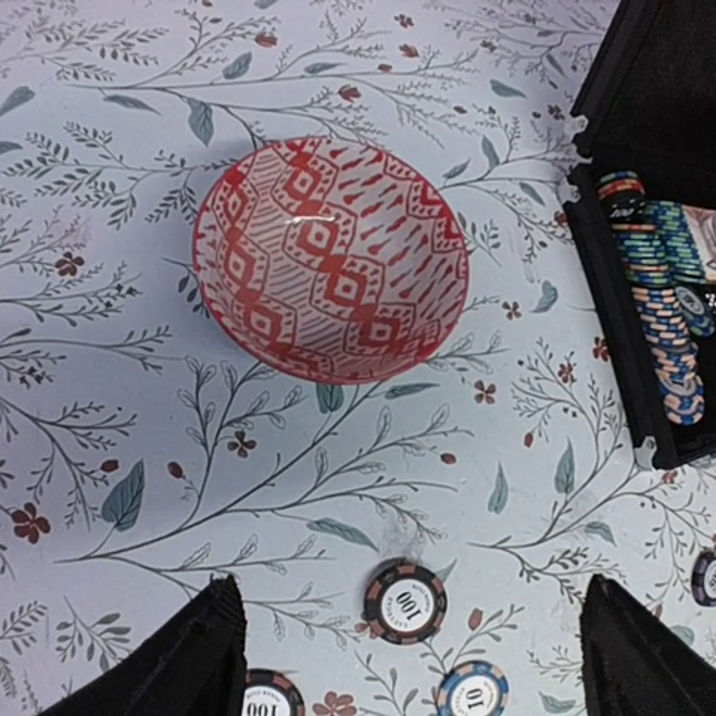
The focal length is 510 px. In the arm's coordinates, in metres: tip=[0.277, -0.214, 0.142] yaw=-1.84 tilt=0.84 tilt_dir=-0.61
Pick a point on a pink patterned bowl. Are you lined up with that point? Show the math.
Pink patterned bowl: at (331, 257)
Spot straight below the gripper: (307, 557)
Error right in the picture ≈ 0.002 m
Error up in the picture ≈ 0.146 m
Picture right, in the arm's axes = (cos(yaw), sin(yaw)) = (cos(-1.84), sin(-1.84)) = (-0.266, -0.964)
Picture up, in the arm's axes = (-sin(yaw), cos(yaw)) = (0.964, -0.266)
Move = error right × picture right + error up × picture up = 0.002 × (-0.266, -0.964) + 0.146 × (0.964, -0.266) = (0.140, -0.041) m
New position = tip + move = (0.277, -0.214) + (0.140, -0.041) = (0.417, -0.255) m
Distance to move = √(0.140² + (-0.041)²) = 0.146 m
Lined up (within 0.02 m)? 0.146 ≥ 0.02, so no
